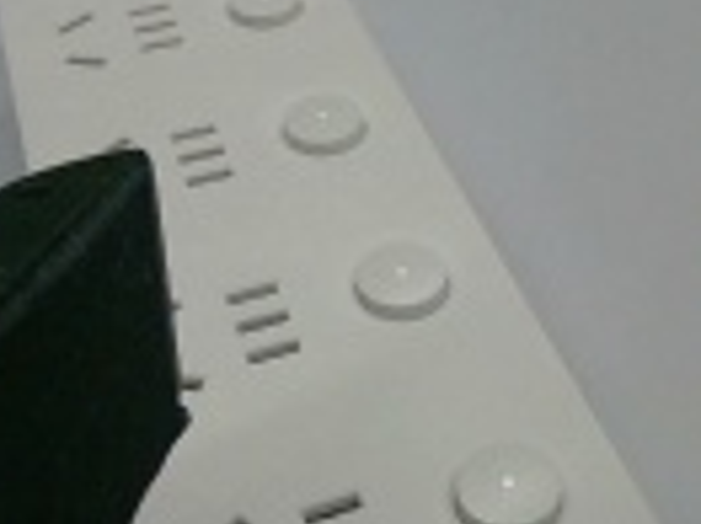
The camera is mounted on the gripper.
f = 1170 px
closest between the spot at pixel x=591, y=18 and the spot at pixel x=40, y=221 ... The spot at pixel x=40, y=221.
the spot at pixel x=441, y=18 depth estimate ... 29 cm.
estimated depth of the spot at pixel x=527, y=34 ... 29 cm.
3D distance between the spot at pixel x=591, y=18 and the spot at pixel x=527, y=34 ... 2 cm.
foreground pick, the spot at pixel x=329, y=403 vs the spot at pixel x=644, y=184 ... The spot at pixel x=329, y=403.
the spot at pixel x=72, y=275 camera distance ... 9 cm.
